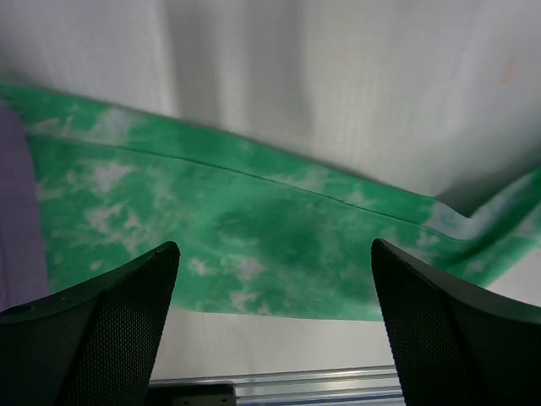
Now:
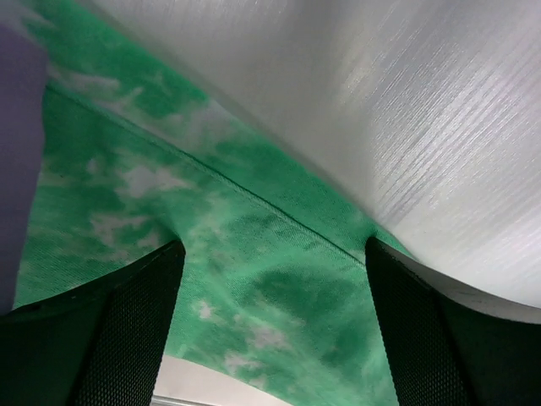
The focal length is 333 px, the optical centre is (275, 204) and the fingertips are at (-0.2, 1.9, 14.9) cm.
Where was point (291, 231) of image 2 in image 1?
[210, 173]
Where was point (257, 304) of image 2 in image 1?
[224, 243]
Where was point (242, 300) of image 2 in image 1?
[213, 244]
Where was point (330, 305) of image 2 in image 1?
[276, 221]
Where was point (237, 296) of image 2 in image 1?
[207, 242]
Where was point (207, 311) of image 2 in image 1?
[201, 266]
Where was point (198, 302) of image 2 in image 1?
[191, 261]
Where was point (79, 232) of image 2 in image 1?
[83, 227]
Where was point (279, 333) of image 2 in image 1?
[253, 260]
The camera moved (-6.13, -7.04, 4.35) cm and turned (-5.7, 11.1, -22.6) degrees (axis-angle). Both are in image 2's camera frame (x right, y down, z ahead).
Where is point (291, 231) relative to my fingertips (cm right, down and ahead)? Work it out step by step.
Same point in image 1: (210, 173)
Lens distortion: small
With the camera's turn undone = (210, 173) rotated by (5.7, -11.1, 22.6) degrees = (165, 100)
Disparity in y = 100 - 231 = -131 px
Pixels from centre = 100 - 204 = -104 px
Depth = (focal length * move down - pixels from centre * move ahead) / disparity = (333 * (-7.04) - (-104) * 4.35) / (-131) = (-2344.32 - (-452.4)) / (-131) = -1891.92 / (-131) = 14.4 cm
Right of the camera = (x - centre x) * depth / focal length = (291 - 275) * 14.4 / 333 = 0.7 cm
Down from the camera = (y - centre y) * depth / focal length = (231 - 204) * 14.4 / 333 = 1.2 cm
From the fingertips = (right, down, depth) - fingertips = (0.7, 1.2, 14.4) - (-0.2, 1.9, 14.9) = (0.9, -0.7, -0.5) cm
Between the fingers? yes
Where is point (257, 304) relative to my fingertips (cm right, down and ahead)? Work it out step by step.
Same point in image 1: (224, 243)
Lens distortion: small
With the camera's turn undone = (224, 243) rotated by (5.7, -11.1, 22.6) degrees = (152, 175)
Disparity in y = 175 - 304 = -129 px
Pixels from centre = 175 - 204 = -29 px
Depth = (focal length * move down - pixels from centre * move ahead) / disparity = (333 * (-7.04) - (-29) * 4.35) / (-129) = (-2344.32 - (-126.15)) / (-129) = -2218.17 / (-129) = 17.2 cm
Right of the camera = (x - centre x) * depth / focal length = (257 - 275) * 17.2 / 333 = -0.9 cm
Down from the camera = (y - centre y) * depth / focal length = (304 - 204) * 17.2 / 333 = 5.2 cm
From the fingertips = (right, down, depth) - fingertips = (-0.9, 5.2, 17.2) - (-0.2, 1.9, 14.9) = (-0.7, 3.3, 2.3) cm
Between the fingers? no
